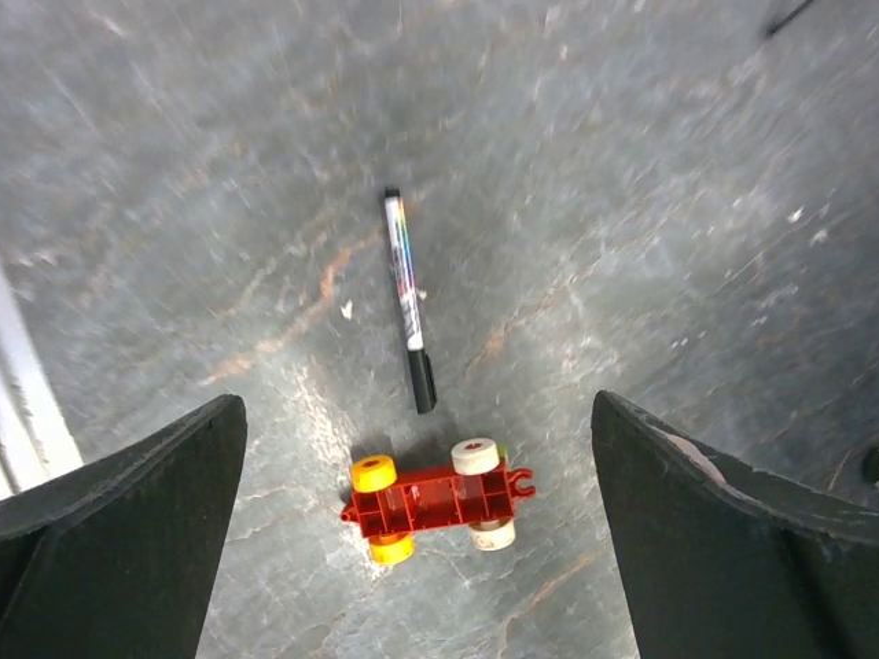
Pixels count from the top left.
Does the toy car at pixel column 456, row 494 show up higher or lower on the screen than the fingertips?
Lower.

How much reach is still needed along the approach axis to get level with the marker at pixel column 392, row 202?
About 21.2 centimeters.

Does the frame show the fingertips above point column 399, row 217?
No.

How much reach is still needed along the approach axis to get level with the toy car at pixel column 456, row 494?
About 6.9 centimeters.

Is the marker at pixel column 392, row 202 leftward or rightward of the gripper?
Left.

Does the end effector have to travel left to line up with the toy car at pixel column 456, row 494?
No.

